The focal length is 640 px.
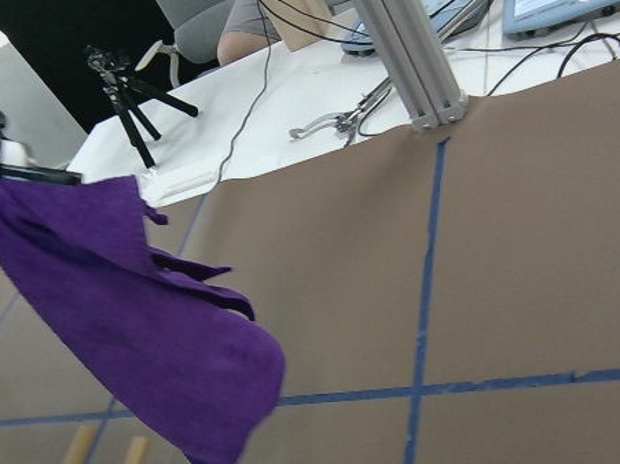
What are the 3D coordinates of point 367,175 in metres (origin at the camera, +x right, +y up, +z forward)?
(0.073, 0.073, 0.827)

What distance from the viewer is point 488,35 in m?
1.112

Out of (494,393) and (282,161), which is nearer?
(494,393)

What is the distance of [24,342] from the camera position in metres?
0.994

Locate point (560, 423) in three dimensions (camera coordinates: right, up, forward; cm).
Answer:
(18.7, -14.4, 48.4)

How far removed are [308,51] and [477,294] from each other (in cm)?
98.5

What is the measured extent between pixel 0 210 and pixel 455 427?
0.390 meters

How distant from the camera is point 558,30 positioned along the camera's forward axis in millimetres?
1014

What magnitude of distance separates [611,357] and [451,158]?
1.076ft

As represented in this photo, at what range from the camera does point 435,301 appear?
2.057ft

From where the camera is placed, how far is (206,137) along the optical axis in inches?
56.17

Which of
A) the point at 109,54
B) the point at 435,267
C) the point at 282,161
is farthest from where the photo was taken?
the point at 109,54

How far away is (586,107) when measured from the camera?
71.0cm

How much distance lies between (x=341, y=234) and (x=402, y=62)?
0.211 metres

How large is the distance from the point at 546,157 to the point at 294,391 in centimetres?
35.8

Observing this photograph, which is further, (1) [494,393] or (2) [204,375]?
(1) [494,393]

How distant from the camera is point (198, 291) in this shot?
31.9 cm

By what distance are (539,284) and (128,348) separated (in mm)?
398

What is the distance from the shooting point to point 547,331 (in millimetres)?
543

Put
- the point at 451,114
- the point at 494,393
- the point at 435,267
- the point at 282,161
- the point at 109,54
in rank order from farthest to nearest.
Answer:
the point at 109,54
the point at 282,161
the point at 451,114
the point at 435,267
the point at 494,393

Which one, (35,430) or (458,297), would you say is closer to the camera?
(458,297)

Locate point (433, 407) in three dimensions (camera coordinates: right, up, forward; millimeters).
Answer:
(105, -150, 545)

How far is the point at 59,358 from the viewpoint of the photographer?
905 mm
